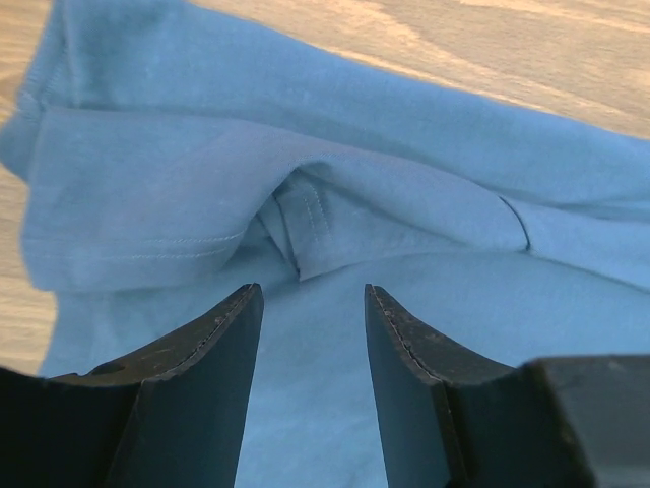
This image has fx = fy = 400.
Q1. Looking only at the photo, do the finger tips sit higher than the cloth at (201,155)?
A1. No.

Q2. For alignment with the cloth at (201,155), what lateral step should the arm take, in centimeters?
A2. 5.0 centimeters to the left.

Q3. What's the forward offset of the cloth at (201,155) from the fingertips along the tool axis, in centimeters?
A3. 6.2 centimeters.

